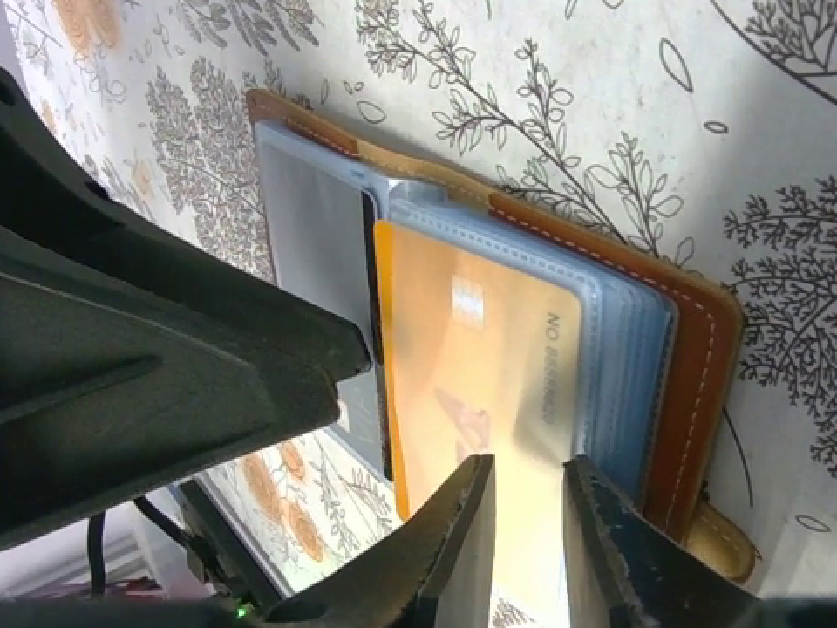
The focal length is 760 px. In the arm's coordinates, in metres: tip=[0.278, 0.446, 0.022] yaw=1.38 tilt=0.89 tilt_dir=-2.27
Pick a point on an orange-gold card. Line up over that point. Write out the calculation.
Orange-gold card: at (480, 325)
Where the gripper would land: (548, 458)
Offset right in the image ≈ -0.019 m
Offset up in the image ≈ 0.023 m
Image right, in the arm's axes = (cos(yaw), sin(yaw)) = (cos(1.38), sin(1.38)) = (0.190, 0.982)
Image up, in the arm's axes = (-sin(yaw), cos(yaw)) = (-0.982, 0.190)
Move = offset right * image right + offset up * image up = -0.019 * (0.190, 0.982) + 0.023 * (-0.982, 0.190) = (-0.026, -0.014) m
Target = tip + move = (0.278, 0.446) + (-0.026, -0.014) = (0.252, 0.432) m
Length of the move = sqrt((-0.026)^2 + (-0.014)^2) = 0.030 m
Lined up before moving (within 0.02 m)? 0.030 >= 0.02, so no
